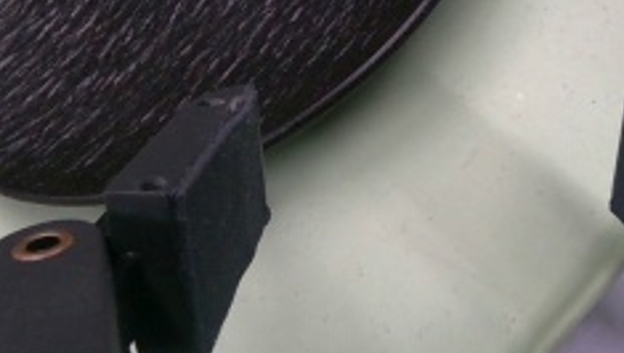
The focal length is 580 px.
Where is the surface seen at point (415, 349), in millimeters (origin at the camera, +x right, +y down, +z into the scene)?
(23, 37, 125)

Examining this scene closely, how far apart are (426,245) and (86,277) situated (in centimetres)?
8.2

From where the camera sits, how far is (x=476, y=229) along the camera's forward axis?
5.07 inches

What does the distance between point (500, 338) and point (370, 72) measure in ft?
0.226

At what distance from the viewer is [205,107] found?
3.73 inches

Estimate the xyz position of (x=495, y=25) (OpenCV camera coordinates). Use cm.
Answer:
(4.9, -4.0, 14.6)

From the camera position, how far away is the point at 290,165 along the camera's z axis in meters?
0.156

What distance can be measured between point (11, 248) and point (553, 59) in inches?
4.68

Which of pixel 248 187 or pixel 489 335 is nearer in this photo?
pixel 248 187

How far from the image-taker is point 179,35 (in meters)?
0.178

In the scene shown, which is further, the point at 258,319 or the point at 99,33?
the point at 99,33

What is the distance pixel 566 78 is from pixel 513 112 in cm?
1.6

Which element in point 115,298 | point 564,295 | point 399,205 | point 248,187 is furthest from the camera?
point 399,205

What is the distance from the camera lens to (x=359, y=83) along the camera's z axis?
14.3 centimetres

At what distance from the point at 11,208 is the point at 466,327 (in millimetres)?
143

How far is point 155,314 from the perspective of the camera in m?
0.080

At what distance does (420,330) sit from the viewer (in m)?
0.126

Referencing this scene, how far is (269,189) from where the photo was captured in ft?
0.511

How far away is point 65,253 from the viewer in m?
0.074

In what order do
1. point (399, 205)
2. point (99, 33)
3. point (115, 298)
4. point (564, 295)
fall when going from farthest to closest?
1. point (99, 33)
2. point (399, 205)
3. point (564, 295)
4. point (115, 298)

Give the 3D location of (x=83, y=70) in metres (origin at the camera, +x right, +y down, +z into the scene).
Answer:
(-0.068, -0.033, 0.186)

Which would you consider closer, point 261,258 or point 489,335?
point 489,335
